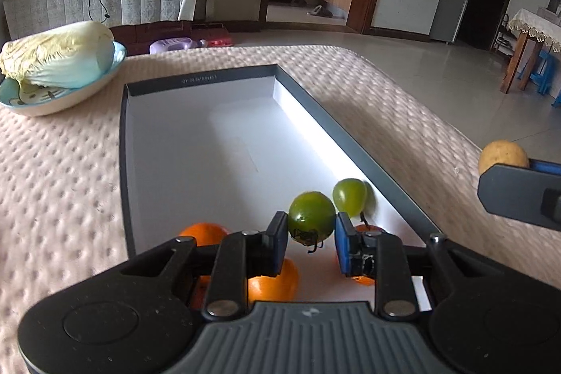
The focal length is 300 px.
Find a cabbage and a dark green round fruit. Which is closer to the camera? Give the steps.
Cabbage: at (69, 56), depth ≈ 25.1 cm
Dark green round fruit: at (311, 213), depth ≈ 13.8 cm
Depths: 13.8 < 25.1
Answer: dark green round fruit
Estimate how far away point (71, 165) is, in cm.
20.6
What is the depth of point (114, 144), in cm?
24.0
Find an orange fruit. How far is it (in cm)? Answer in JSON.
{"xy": [262, 287], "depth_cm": 14.1}
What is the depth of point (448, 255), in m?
0.082
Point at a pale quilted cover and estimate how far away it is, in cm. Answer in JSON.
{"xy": [396, 130], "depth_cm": 34.0}
